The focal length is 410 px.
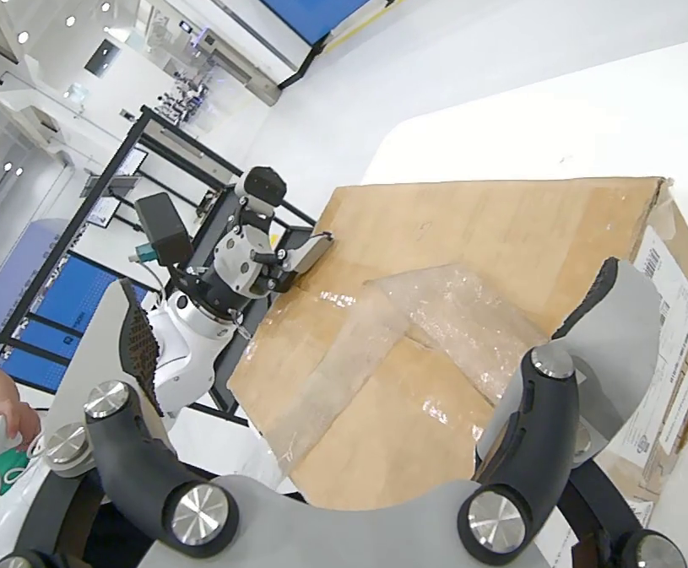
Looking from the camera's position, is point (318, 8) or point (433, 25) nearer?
point (433, 25)

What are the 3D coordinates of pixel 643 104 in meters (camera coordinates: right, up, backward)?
(0.294, 0.174, -0.366)

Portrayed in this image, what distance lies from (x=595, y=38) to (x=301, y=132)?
2611mm

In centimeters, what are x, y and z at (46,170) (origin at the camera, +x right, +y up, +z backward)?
(-366.3, 134.3, -493.6)

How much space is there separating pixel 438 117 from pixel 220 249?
41.9cm

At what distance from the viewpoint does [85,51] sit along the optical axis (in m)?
4.751

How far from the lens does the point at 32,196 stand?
16.091 ft

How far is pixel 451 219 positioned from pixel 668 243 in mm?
131

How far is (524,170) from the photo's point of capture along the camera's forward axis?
1.487 feet

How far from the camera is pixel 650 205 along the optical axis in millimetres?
177

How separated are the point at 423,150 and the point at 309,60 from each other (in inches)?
177.25

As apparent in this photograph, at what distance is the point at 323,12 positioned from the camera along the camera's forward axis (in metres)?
3.873

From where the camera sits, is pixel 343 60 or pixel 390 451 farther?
pixel 343 60

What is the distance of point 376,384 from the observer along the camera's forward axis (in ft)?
0.879

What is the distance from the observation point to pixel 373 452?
0.805 feet

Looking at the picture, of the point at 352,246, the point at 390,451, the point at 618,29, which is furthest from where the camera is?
the point at 618,29

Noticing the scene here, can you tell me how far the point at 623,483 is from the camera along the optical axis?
0.700 feet

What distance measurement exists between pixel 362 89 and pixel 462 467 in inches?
125.15

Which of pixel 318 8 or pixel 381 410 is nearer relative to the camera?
pixel 381 410

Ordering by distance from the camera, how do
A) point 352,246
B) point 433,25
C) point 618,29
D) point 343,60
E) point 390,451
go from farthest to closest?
1. point 343,60
2. point 433,25
3. point 618,29
4. point 352,246
5. point 390,451

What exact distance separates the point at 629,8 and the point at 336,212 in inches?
64.74

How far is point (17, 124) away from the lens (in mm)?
4709

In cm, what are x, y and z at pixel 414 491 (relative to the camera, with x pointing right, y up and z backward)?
(3.3, -10.8, -21.5)
